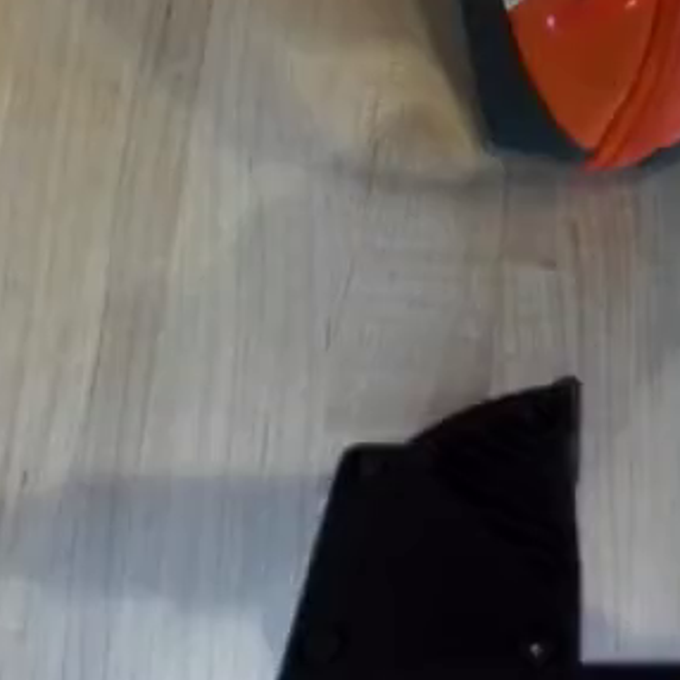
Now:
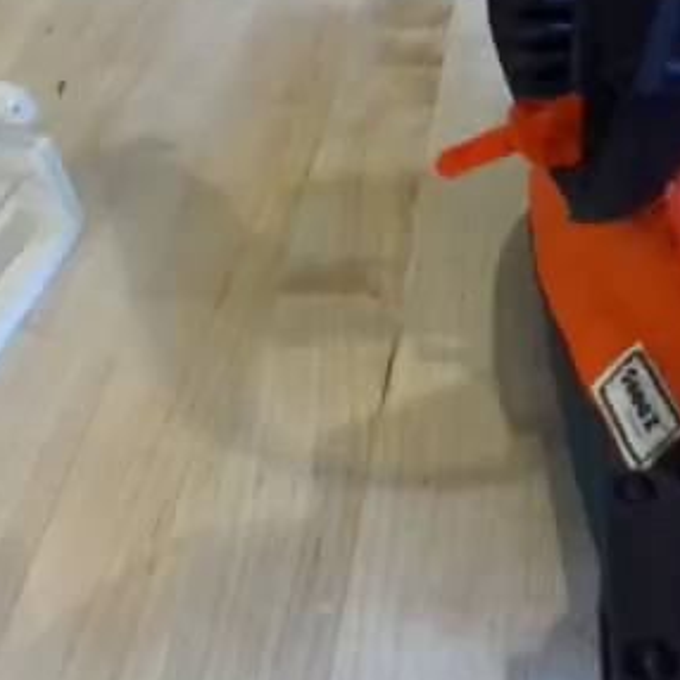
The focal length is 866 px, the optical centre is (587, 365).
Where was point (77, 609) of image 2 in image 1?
out of view
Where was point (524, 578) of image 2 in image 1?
[384, 105]
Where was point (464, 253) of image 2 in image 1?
out of view
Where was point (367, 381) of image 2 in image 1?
out of view
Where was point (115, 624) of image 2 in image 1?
out of view
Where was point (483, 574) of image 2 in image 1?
[343, 95]
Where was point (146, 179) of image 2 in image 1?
out of view
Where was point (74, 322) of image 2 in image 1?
out of view
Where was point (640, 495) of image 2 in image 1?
on the gripper
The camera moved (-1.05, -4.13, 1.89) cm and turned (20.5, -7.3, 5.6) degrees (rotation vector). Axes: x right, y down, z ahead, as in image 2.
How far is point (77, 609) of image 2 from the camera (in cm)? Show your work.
Same point in image 1: out of view, so can't triangulate
Depth by eye ≈ 24.4 cm
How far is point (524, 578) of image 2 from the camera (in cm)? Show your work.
Same point in image 1: (384, 105)
Lens distortion: small
Without the rotation = (384, 105) rotated by (-20.5, 7.3, -5.6) degrees = (496, 439)
Shift in y = 439 - 578 = -139 px
Pixels from centre = 439 - 365 = 74 px
Depth = (focal length * move down - pixels from centre * move ahead) / shift = (866 * (-4.13) - 74 * 1.89) / (-139) = (-3576.58 - 139.86) / (-139) = -3716.44 / (-139) = 26.7 cm
